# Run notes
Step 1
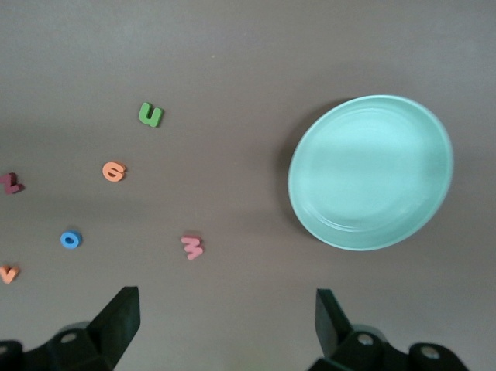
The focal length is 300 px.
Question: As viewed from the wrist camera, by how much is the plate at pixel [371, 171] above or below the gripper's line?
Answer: Up 5.3 centimeters

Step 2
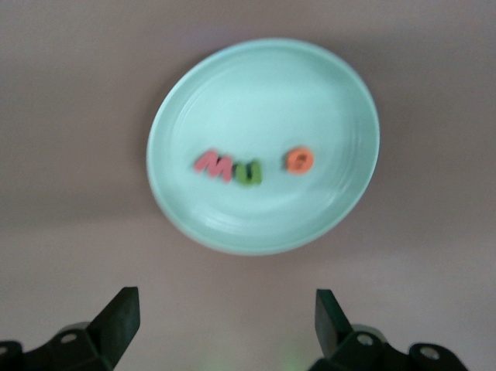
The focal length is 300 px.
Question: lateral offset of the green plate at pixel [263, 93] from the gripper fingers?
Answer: Right 2.3 centimeters

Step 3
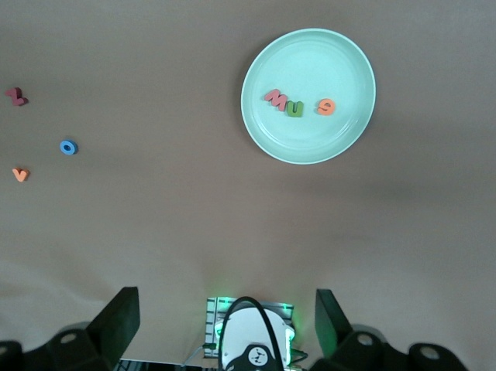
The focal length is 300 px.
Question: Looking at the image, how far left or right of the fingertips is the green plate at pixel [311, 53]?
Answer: Right 10.2 centimeters

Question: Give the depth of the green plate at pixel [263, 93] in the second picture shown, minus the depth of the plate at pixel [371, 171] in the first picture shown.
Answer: -13.8 centimeters

